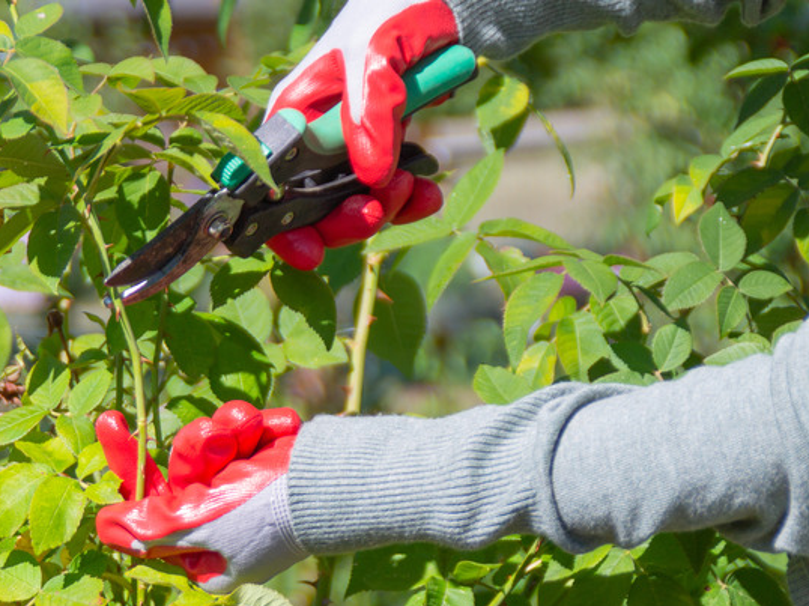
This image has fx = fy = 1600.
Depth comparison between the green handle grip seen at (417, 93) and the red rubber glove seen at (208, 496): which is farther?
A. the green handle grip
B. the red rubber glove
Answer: A
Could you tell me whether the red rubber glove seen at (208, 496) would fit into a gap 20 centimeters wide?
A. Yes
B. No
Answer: A
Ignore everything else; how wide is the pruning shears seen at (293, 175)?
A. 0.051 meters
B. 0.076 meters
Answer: A
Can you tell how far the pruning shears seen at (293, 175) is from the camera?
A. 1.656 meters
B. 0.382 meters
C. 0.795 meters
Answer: C
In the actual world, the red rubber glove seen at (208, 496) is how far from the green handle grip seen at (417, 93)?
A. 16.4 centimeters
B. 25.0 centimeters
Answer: B
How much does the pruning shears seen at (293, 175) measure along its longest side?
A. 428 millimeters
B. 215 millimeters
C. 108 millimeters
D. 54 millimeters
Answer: B
